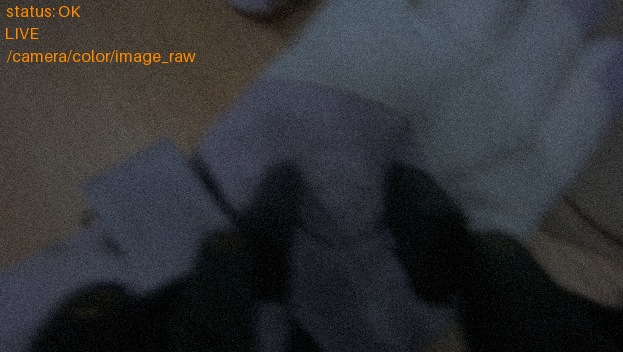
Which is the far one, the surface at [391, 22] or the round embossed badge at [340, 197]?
the surface at [391, 22]
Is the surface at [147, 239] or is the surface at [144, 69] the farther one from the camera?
Looks like the surface at [144, 69].
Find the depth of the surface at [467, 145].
11.2 centimeters from the camera.
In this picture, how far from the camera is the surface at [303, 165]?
Its depth is about 10.4 centimeters.
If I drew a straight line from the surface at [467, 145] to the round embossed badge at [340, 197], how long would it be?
Somewhere around 5.0 centimeters.
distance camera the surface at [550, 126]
About 11.1 centimeters from the camera.
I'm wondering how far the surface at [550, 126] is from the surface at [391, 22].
Best guess: 7.5 centimeters.
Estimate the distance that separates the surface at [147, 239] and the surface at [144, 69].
Best guess: 9.4 centimeters.
